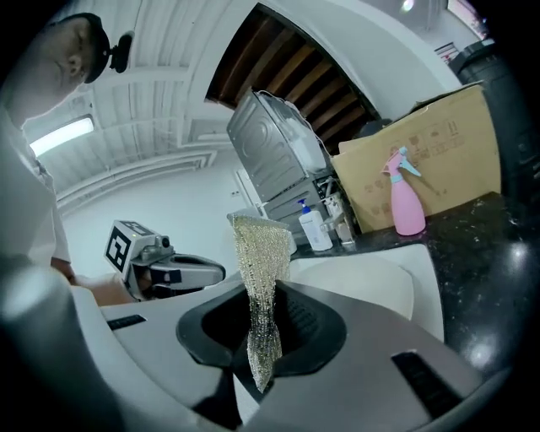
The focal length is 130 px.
Please verify whether the lens is less than 100 cm from the spot at (320, 256). (Y/N) Y
How far does the spot at (188, 138) sit from the spot at (286, 204)? Roughly is fine. 195 cm
Let me know the depth of the spot at (208, 224). Roughly is fine. 213 cm
Find the distance between the spot at (174, 156) and the spot at (259, 110). Roughly is fine. 169 cm
Guess how far the spot at (259, 272) is from the lens. Roughly is fine. 10 cm
If I'm looking through this camera, how far away is the spot at (188, 138)? Roughly is fine. 165 cm
